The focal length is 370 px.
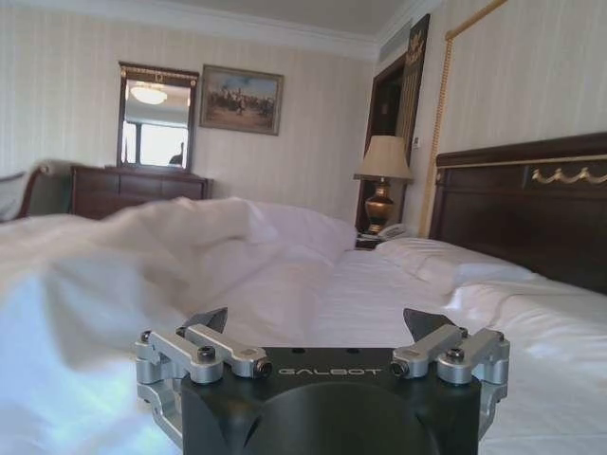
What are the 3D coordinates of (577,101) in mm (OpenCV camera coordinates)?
(1051, -487, 1385)

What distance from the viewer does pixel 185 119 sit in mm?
3656

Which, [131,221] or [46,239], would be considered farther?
[46,239]

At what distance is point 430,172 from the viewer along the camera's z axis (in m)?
2.46

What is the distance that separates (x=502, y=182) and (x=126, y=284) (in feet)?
5.88

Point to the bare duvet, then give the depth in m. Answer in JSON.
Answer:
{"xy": [143, 257], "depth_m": 0.336}

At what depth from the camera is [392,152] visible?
8.526ft

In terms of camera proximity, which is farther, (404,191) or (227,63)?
(227,63)

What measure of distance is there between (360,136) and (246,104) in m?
1.23

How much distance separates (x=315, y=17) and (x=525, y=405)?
3654mm

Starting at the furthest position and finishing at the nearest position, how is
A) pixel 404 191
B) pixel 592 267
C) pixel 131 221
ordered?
pixel 404 191, pixel 592 267, pixel 131 221

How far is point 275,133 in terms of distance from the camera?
3803 mm

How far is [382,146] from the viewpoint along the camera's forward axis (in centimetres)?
261.5

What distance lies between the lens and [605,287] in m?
1.18

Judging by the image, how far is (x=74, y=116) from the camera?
11.599 ft

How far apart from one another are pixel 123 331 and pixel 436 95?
2.62m

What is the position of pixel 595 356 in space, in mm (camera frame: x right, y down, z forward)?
(591, 251, 733)

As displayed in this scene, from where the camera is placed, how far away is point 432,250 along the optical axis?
5.588ft
